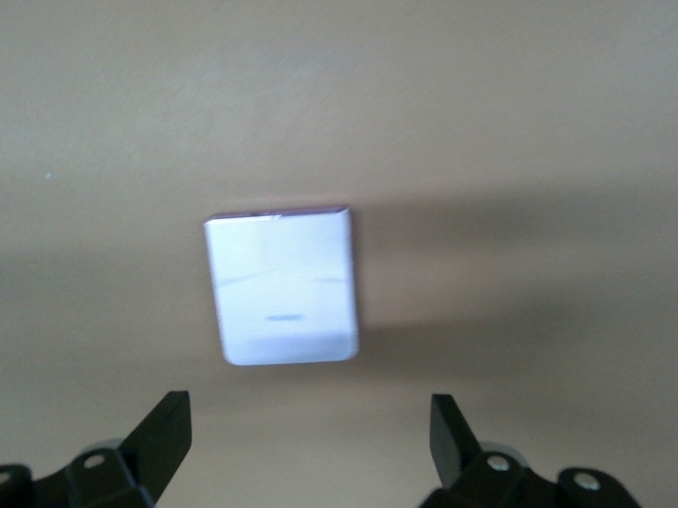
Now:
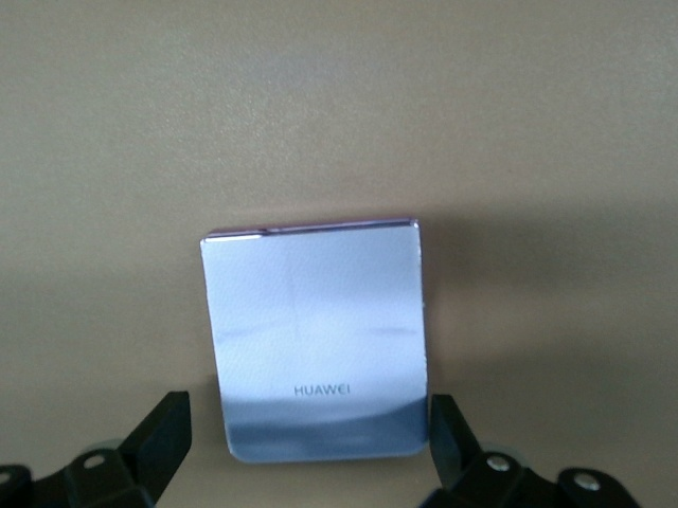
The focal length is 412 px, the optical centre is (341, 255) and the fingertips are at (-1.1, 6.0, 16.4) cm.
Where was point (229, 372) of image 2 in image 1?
[225, 306]
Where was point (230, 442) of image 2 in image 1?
[226, 352]
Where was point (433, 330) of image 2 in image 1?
[362, 279]
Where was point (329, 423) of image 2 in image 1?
[291, 339]
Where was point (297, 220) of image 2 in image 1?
[271, 207]
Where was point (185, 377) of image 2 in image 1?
[195, 310]
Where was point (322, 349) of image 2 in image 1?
[284, 291]
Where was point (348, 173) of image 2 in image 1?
[306, 174]
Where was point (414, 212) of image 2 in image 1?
[349, 201]
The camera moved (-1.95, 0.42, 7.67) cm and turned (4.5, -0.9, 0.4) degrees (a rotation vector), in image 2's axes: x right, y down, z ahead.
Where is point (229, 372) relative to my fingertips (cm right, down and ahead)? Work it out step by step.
Match in image 1: (225, 306)
Lens distortion: small
Corrected for the turn = (225, 306) rotated by (-4.5, 0.9, -0.4) degrees = (231, 340)
Shift in y = 340 - 372 = -32 px
Pixels from centre = 340 - 255 = 85 px
Depth = (focal length * move down - pixels from centre * move ahead) / shift = (412 * 0.42 - 85 * 7.67) / (-32) = (173.04 - 651.95) / (-32) = -478.91 / (-32) = 15.0 cm
Right of the camera = (x - centre x) * depth / focal length = (229 - 341) * 15.0 / 412 = -4.1 cm
Down from the camera = (y - centre y) * depth / focal length = (372 - 255) * 15.0 / 412 = 4.3 cm
From the fingertips = (right, down, depth) - fingertips = (-4.1, 4.3, 15.0) - (-1.1, 6.0, 16.4) = (-3.0, -1.7, -1.4) cm
Between the fingers? no
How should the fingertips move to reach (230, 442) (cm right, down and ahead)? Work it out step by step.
Match in image 1: (226, 352)
Lens distortion: small
Corrected for the turn = (226, 352) rotated by (-4.5, 0.9, -0.4) degrees = (231, 387)
Shift in y = 387 - 442 = -55 px
Pixels from centre = 387 - 255 = 132 px
Depth = (focal length * move down - pixels from centre * move ahead) / shift = (412 * 0.42 - 132 * 7.67) / (-55) = (173.04 - 1012.44) / (-55) = -839.4 / (-55) = 15.3 cm
Right of the camera = (x - centre x) * depth / focal length = (230 - 341) * 15.3 / 412 = -4.1 cm
Down from the camera = (y - centre y) * depth / focal length = (442 - 255) * 15.3 / 412 = 6.9 cm
From the fingertips = (right, down, depth) - fingertips = (-4.1, 6.9, 15.3) - (-1.1, 6.0, 16.4) = (-3.0, 0.9, -1.1) cm
Between the fingers? maybe
